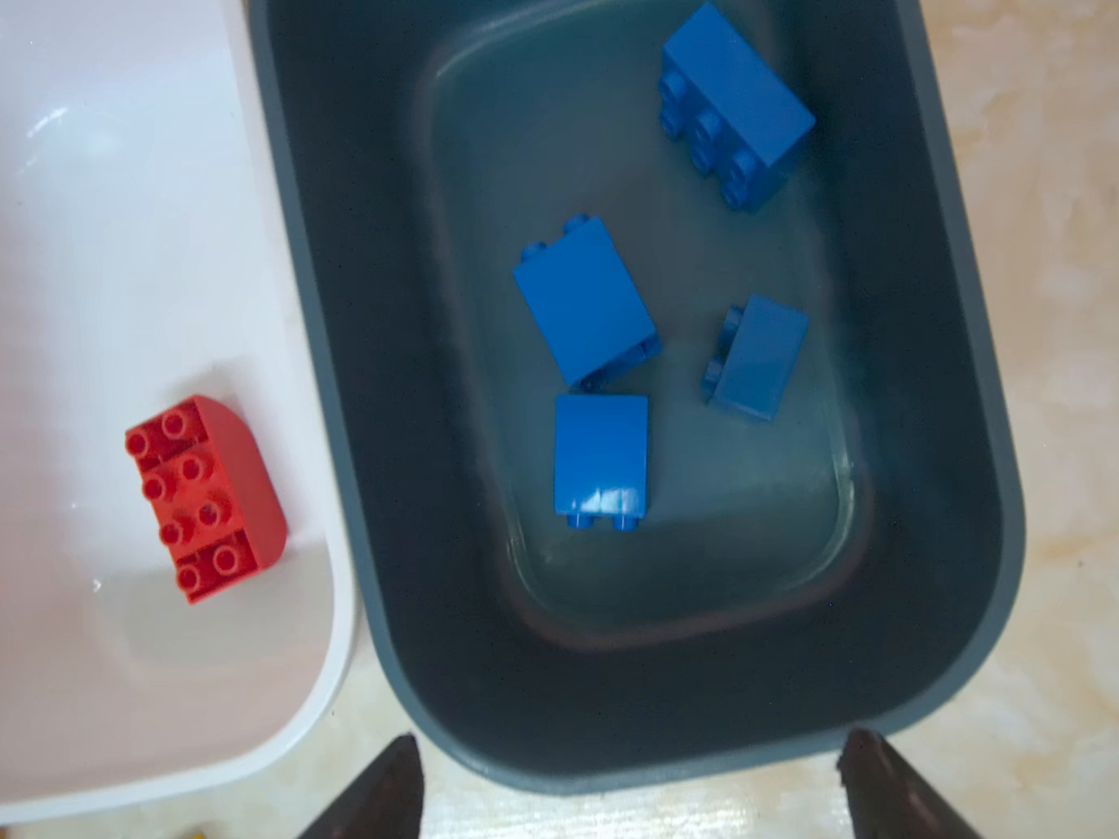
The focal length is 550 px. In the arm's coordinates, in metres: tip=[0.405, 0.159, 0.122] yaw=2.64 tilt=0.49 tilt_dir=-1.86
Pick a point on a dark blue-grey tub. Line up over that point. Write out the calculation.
Dark blue-grey tub: at (944, 409)
Where the gripper would land: (659, 605)
Offset right in the picture ≈ 0.078 m
Offset up in the picture ≈ 0.061 m
Picture right, in the arm's axes = (cos(yaw), sin(yaw)) = (cos(2.64), sin(2.64)) = (-0.877, 0.481)
Picture up, in the arm's axes = (-sin(yaw), cos(yaw)) = (-0.481, -0.877)
Move = offset right · picture right + offset up · picture up = 0.078 · (-0.877, 0.481) + 0.061 · (-0.481, -0.877) = (-0.098, -0.016) m
Target = tip + move = (0.405, 0.159) + (-0.098, -0.016) = (0.307, 0.143) m
Distance to move = √((-0.098)² + (-0.016)²) = 0.099 m
Already lined up (within 0.02 m)? 0.099 ≥ 0.02, so no
